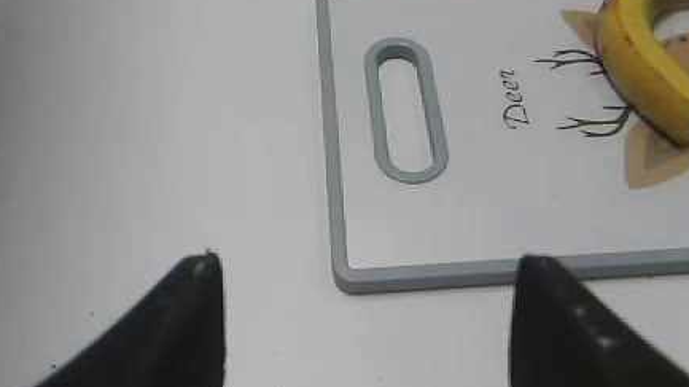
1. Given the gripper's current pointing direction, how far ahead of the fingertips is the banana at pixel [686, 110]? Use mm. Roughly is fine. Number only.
295
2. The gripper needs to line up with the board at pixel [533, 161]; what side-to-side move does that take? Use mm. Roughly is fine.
right by 97
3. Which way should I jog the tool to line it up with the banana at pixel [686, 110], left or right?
right
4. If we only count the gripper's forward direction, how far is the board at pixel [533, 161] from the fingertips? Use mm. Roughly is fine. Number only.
295
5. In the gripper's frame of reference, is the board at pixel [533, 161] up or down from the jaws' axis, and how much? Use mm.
down by 108
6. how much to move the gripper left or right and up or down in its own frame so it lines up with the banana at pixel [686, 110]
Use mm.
right by 176 / down by 78
